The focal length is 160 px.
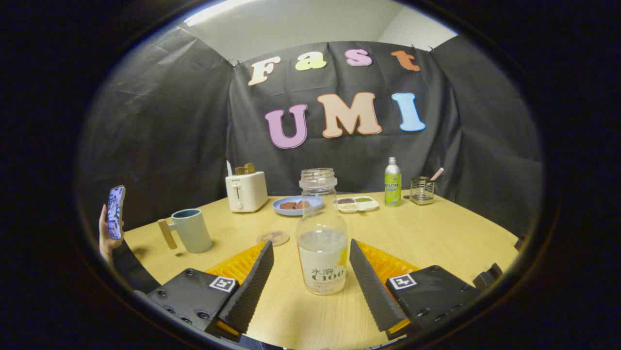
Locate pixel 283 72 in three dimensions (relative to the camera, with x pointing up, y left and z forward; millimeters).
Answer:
(1030, 255, 996)

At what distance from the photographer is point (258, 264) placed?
9.8 cm

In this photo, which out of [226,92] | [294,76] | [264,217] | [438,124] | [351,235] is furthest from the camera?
[226,92]

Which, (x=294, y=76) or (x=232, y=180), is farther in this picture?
(x=294, y=76)

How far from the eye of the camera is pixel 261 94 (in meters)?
1.077

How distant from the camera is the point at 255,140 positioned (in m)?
1.101

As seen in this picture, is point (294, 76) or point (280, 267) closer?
point (280, 267)

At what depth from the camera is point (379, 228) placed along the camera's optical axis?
1.290 ft

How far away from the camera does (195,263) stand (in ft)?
0.777

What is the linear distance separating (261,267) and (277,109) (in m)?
1.172

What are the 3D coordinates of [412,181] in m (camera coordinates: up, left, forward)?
(-0.001, -0.399, 0.562)

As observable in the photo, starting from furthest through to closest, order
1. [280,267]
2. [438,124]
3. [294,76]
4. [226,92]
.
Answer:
[226,92]
[294,76]
[438,124]
[280,267]

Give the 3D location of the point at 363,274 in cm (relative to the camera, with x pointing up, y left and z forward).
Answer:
(-8.0, -3.7, 9.6)

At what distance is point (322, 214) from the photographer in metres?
0.162

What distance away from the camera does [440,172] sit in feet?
1.440

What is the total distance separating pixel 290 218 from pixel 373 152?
636mm

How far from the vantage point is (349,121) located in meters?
0.886

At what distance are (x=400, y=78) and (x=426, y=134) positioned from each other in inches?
19.37

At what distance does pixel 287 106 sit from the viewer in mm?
1006

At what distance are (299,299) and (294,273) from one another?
73mm

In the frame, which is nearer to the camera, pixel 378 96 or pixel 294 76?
pixel 378 96

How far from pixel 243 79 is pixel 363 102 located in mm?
1175

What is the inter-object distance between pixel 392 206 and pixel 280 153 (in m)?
0.803
